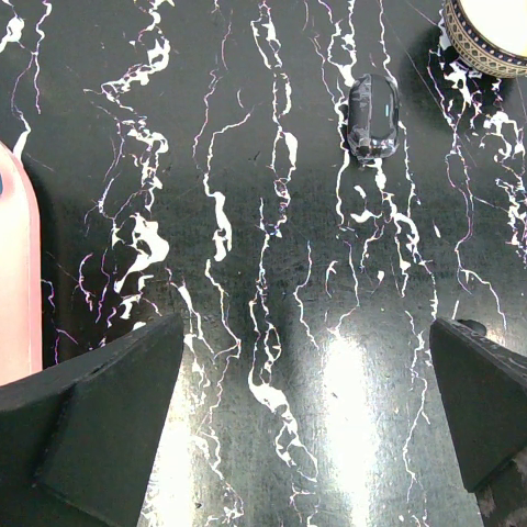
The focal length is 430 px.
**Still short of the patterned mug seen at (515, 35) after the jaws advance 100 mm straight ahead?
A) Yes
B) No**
A

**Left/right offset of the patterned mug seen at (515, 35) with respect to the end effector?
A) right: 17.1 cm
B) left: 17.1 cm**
A

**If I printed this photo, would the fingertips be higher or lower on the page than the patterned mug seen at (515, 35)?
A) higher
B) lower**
B

